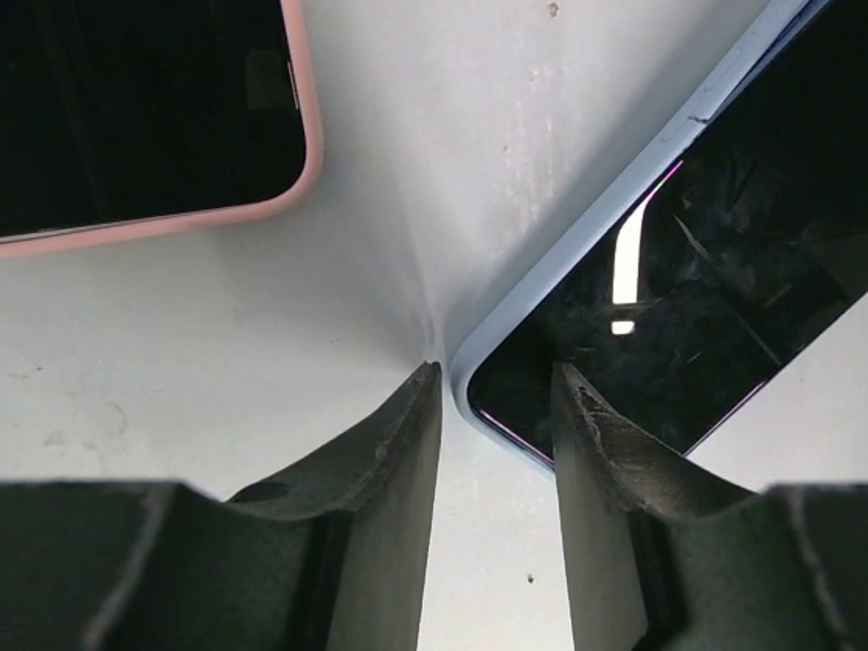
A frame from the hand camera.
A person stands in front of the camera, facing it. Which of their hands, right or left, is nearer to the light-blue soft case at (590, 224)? left
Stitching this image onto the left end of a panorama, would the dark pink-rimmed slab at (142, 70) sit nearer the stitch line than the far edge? no
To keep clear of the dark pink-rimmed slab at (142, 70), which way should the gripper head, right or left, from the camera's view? right
